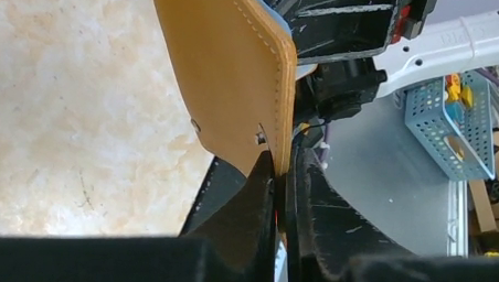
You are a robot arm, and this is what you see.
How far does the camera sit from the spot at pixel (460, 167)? 88.2 centimetres
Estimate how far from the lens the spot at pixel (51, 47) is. 41.1 centimetres
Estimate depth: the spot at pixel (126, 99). 45.2 centimetres
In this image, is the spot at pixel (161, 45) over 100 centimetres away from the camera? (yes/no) No
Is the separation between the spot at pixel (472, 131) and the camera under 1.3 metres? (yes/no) Yes
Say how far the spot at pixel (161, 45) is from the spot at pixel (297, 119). 18.3 centimetres
